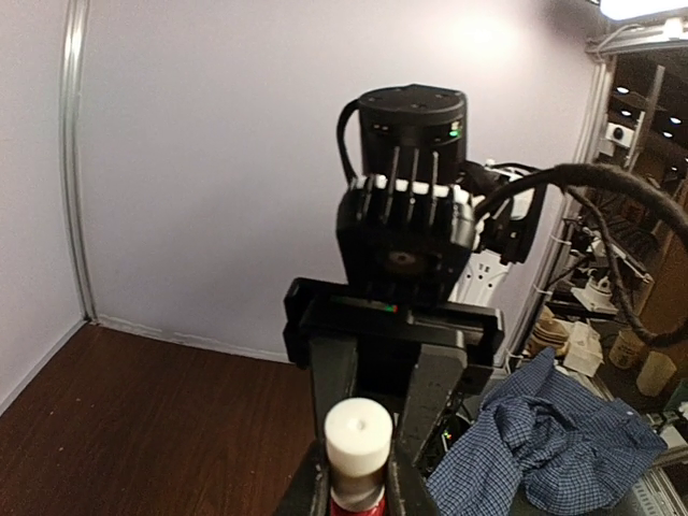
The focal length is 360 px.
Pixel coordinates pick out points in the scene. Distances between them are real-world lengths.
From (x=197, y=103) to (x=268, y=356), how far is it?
1.683 ft

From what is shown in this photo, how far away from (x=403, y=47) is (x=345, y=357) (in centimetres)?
56.1

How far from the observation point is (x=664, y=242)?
2.035 meters

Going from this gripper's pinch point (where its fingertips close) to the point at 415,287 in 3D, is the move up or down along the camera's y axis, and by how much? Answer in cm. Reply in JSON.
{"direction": "up", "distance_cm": 4.6}

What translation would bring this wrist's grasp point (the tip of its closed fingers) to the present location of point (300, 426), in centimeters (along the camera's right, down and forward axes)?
(-9.1, 21.2, 47.6)

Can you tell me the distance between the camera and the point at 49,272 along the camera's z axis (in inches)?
22.78

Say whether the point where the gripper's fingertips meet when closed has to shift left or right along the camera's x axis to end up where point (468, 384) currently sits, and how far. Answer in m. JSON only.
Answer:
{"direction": "right", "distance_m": 0.056}

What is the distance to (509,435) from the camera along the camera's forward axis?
498mm

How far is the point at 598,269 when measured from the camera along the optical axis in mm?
1126

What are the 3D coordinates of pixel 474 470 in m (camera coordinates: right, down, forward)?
(0.180, 0.301, 0.465)

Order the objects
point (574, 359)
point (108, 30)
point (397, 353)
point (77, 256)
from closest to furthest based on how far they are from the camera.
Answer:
point (397, 353) → point (108, 30) → point (77, 256) → point (574, 359)

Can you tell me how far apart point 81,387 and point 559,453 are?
868mm

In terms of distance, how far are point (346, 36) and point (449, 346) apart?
1.842ft

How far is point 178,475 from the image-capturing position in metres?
0.428

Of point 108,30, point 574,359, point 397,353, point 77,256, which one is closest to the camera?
point 397,353

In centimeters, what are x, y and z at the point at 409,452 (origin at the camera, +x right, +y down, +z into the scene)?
(2.0, 6.8, 12.2)

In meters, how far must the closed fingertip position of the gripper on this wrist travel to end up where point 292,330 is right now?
0.083

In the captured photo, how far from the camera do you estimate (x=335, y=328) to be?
0.148 meters

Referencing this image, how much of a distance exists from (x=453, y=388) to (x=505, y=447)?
0.464 m

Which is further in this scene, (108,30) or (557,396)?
(557,396)

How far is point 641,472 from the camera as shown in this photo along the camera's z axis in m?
0.464

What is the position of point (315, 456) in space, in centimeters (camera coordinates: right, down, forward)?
(-0.9, 4.6, 8.1)

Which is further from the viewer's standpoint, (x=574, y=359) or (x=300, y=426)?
(x=574, y=359)

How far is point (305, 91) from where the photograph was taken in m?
0.555

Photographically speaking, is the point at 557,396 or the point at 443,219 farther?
the point at 557,396

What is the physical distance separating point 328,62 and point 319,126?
0.364 ft

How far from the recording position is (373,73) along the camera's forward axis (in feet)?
1.779
